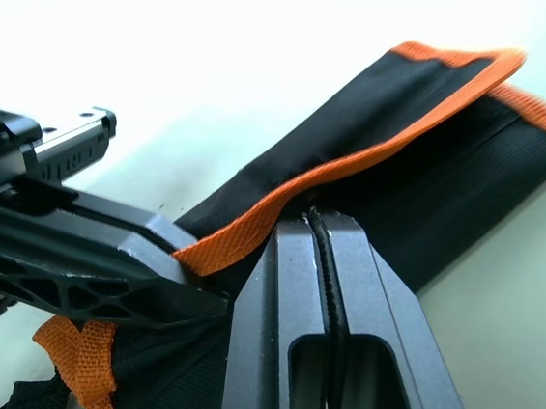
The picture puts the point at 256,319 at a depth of 0.06 m.
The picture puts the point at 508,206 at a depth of 0.11 m.
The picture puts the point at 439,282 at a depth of 0.11 m.
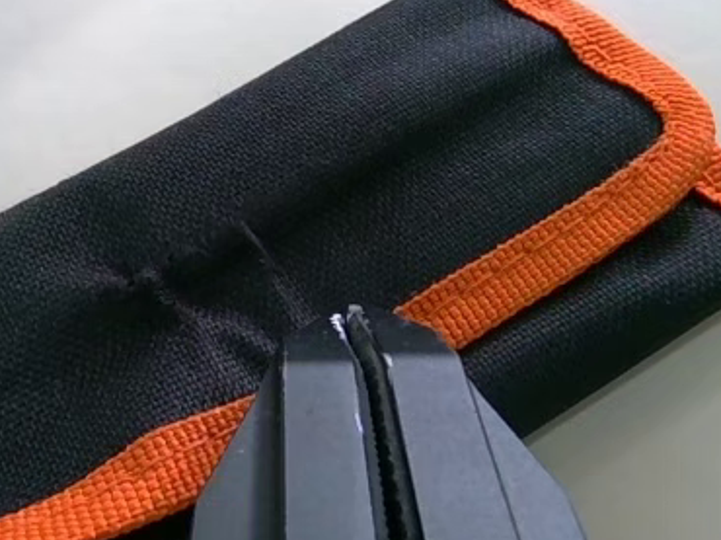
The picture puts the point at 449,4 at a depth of 0.13 m.
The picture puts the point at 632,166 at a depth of 0.11 m.
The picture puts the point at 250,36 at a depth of 0.15 m.
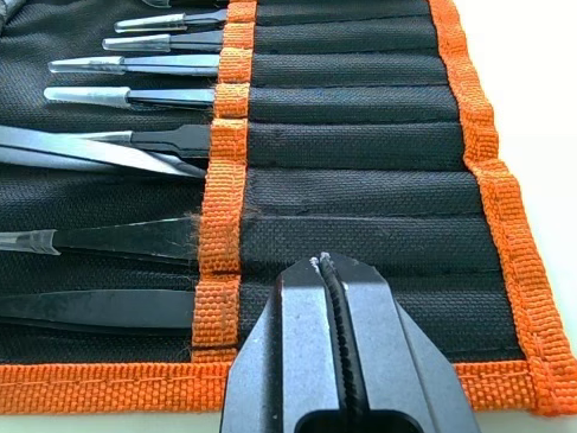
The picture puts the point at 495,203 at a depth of 0.12 m.
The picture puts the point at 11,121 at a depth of 0.14 m.
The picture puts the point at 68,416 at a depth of 0.10 m.
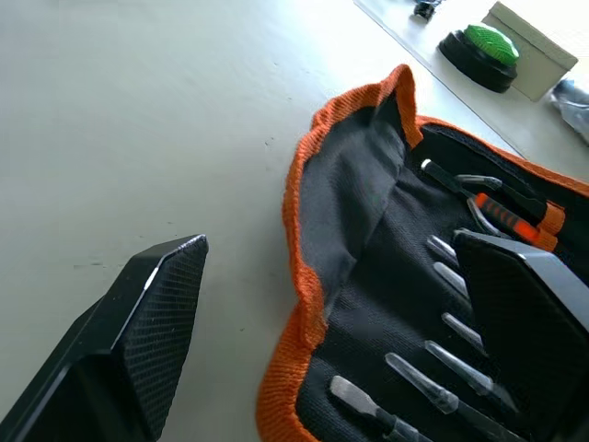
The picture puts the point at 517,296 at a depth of 0.07 m.
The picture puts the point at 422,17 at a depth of 0.40 m.
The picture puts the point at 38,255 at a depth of 0.10 m.
